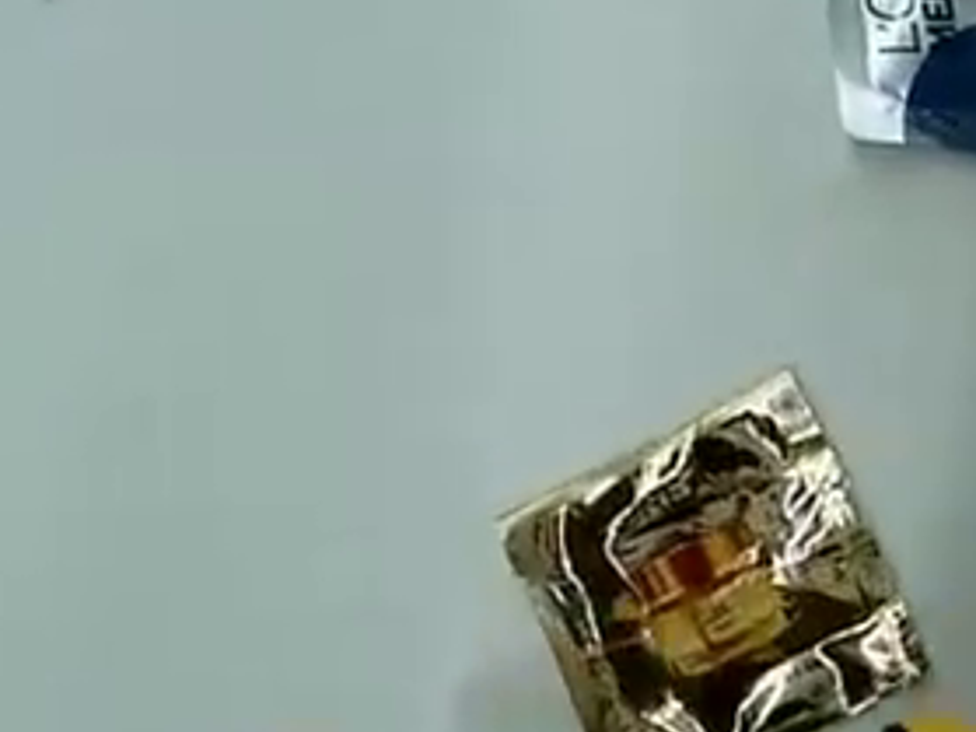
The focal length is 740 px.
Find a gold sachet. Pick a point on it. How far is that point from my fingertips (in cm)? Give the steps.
Where the fingertips would meet: at (573, 688), depth ~ 12.4 cm
Gold sachet: at (715, 586), depth ~ 13.1 cm
Forward = object depth - fingertip depth = 13.1 - 12.4 = 0.7 cm
Right of the fingertips ~ 2.6 cm
Down from the fingertips ~ -1.7 cm
Total distance = sqrt(forward**2 + right**2 + down**2) = sqrt(0.7**2 + 2.6**2 + (-1.7)**2) = 3.2 cm
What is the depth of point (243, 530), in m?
0.160
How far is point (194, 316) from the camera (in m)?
0.177
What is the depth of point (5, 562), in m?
0.186
